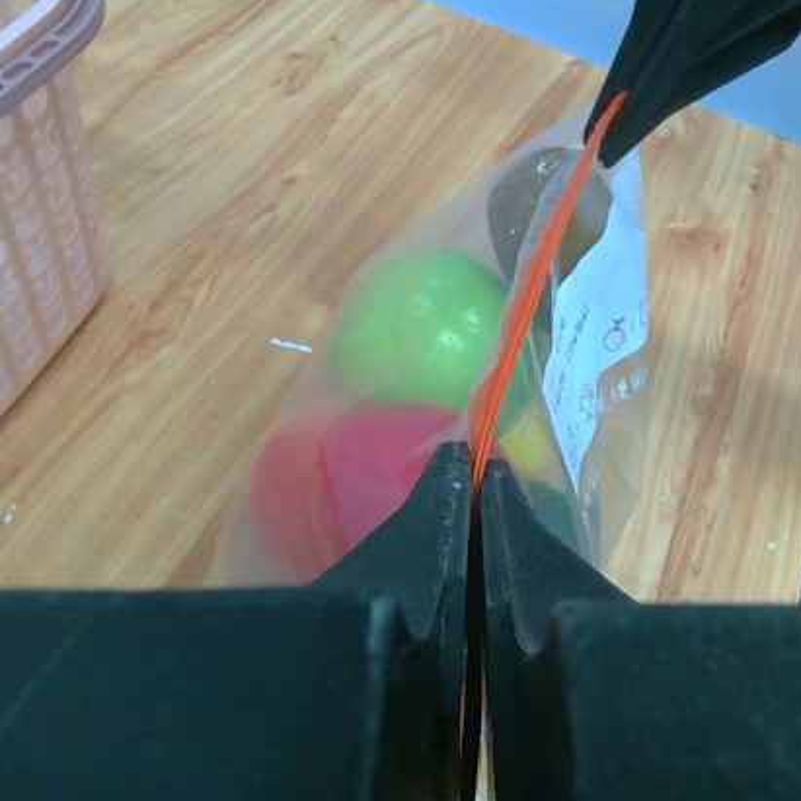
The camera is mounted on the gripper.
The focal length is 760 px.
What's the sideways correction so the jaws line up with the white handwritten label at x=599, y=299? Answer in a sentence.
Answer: My estimate is 35 millimetres to the right.
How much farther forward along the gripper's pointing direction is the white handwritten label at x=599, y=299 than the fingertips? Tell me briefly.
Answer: Approx. 85 millimetres.
